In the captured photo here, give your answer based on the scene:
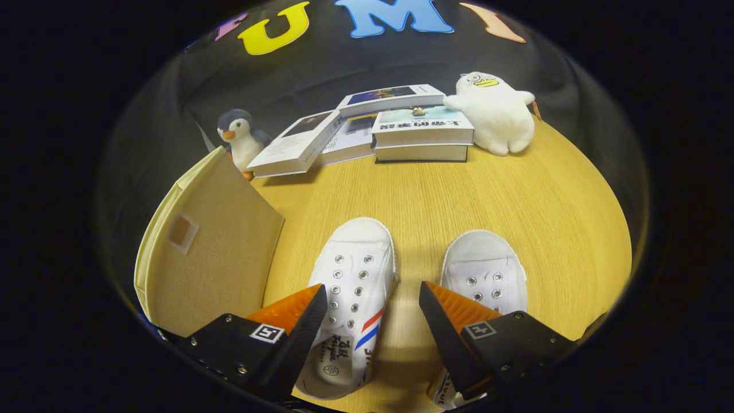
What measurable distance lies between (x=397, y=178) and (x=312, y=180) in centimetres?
17.2

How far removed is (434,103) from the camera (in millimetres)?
314

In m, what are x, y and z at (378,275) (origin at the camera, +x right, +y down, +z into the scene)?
(0.005, 0.062, 0.158)

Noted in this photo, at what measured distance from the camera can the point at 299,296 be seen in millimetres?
119

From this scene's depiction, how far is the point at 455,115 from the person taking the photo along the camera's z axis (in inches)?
10.62

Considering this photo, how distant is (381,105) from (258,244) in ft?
1.22

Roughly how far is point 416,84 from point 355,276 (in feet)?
2.22

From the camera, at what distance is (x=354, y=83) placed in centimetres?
50.3

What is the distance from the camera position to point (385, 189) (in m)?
0.29

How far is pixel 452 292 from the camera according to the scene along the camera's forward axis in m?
0.12

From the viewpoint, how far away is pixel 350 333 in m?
0.13

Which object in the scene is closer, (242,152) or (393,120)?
(393,120)

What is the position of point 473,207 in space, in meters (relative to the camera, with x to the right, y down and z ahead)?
(0.135, -0.010, 0.226)

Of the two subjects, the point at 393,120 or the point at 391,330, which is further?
the point at 393,120

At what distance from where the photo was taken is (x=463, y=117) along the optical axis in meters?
0.26

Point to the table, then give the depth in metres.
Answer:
(436, 194), 0.256 metres

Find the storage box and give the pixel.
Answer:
(212, 252)

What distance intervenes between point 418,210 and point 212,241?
0.856ft

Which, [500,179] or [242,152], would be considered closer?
[500,179]
